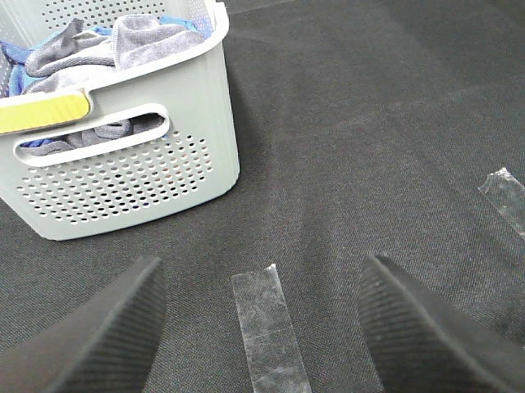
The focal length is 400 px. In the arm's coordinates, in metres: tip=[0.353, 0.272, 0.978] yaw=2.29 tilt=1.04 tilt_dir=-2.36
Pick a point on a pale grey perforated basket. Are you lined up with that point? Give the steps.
Pale grey perforated basket: at (139, 179)
Where the gripper would land if it went straight down: below the picture
Error right in the picture ≈ -0.128 m
Error up in the picture ≈ 0.188 m
Picture right, in the arm's axes = (cos(yaw), sin(yaw)) = (cos(2.29), sin(2.29)) = (-0.659, 0.752)
Picture up, in the arm's axes = (-sin(yaw), cos(yaw)) = (-0.752, -0.659)
Move = error right · picture right + error up · picture up = -0.128 · (-0.659, 0.752) + 0.188 · (-0.752, -0.659) = (-0.057, -0.220) m
Target = tip + move = (0.353, 0.272) + (-0.057, -0.220) = (0.296, 0.052) m
Length of the move = √((-0.057)² + (-0.220)²) = 0.227 m
Lined up (within 0.02 m)? 0.227 ≥ 0.02, so no
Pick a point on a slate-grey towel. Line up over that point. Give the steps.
Slate-grey towel: at (98, 48)
Where the gripper would land if it went straight down: below the picture
Error right in the picture ≈ -0.196 m
Error up in the picture ≈ 0.358 m
Picture right, in the arm's axes = (cos(yaw), sin(yaw)) = (cos(2.29), sin(2.29)) = (-0.659, 0.752)
Picture up, in the arm's axes = (-sin(yaw), cos(yaw)) = (-0.752, -0.659)
Move = error right · picture right + error up · picture up = -0.196 · (-0.659, 0.752) + 0.358 · (-0.752, -0.659) = (-0.140, -0.383) m
Target = tip + move = (0.353, 0.272) + (-0.140, -0.383) = (0.213, -0.111) m
Length of the move = √((-0.140)² + (-0.383)²) = 0.408 m
Lined up before the move (within 0.02 m)? 0.408 ≥ 0.02, so no
